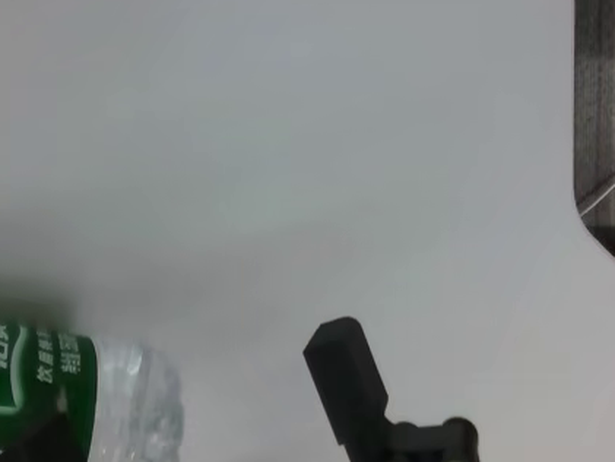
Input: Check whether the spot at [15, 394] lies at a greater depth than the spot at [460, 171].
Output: No
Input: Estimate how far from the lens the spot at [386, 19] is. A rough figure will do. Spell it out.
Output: Twenty-six centimetres
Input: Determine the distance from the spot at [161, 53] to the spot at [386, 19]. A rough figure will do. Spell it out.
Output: Seven centimetres
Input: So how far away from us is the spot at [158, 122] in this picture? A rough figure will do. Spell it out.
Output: Twenty-five centimetres
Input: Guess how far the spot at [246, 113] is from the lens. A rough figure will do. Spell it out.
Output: Twenty-six centimetres
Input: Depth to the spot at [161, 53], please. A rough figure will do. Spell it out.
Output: Twenty-four centimetres
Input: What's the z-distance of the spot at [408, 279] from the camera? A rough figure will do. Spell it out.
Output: Thirty-two centimetres
